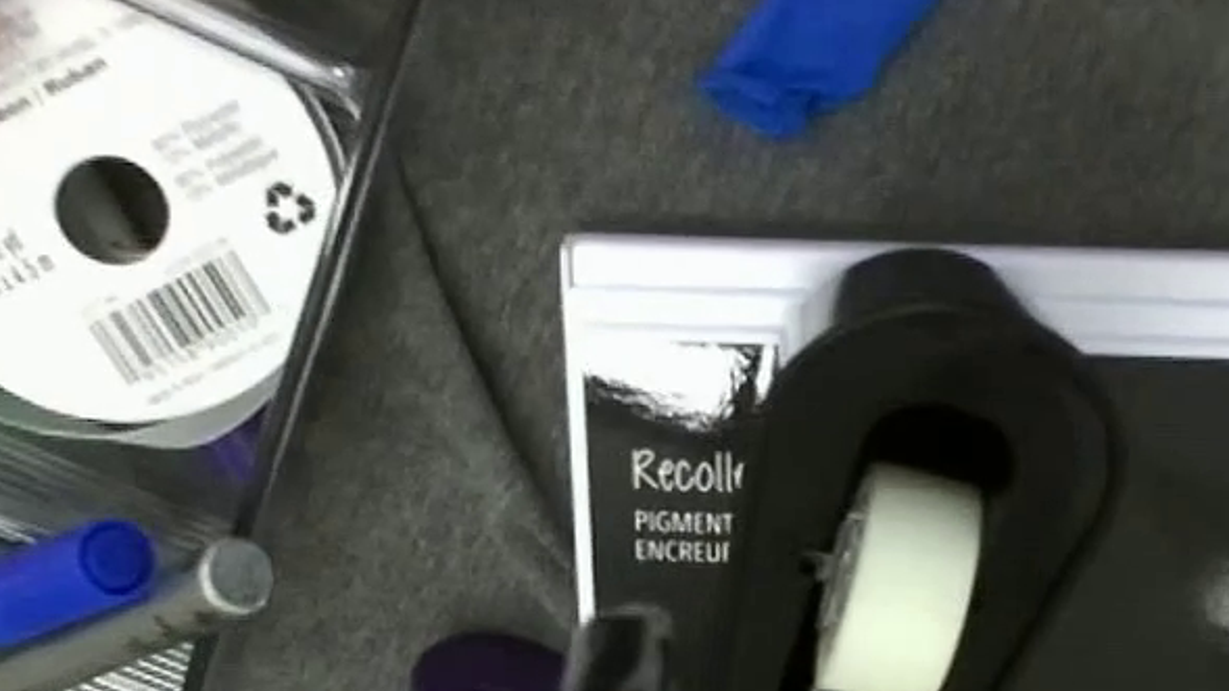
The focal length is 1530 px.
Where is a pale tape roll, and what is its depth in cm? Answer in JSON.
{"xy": [132, 341], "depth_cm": 30.2}
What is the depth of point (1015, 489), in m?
0.26
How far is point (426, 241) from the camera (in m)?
0.33
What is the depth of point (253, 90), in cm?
28.9
